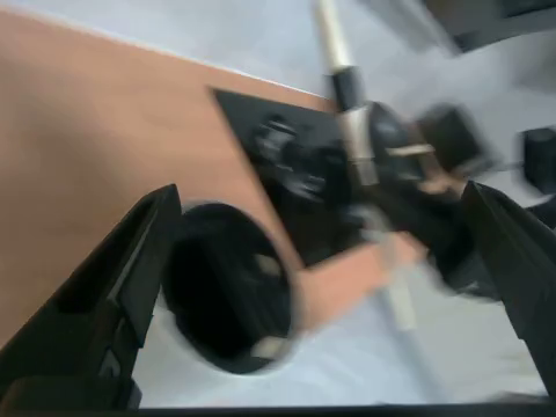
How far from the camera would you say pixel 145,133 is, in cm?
around 55.7cm
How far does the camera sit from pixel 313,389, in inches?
around 63.0in
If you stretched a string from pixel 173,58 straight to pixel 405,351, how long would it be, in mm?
around 2049mm
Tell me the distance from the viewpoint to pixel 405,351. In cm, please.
around 213.5cm
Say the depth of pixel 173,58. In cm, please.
around 70.2cm
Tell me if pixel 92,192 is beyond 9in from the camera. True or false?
true
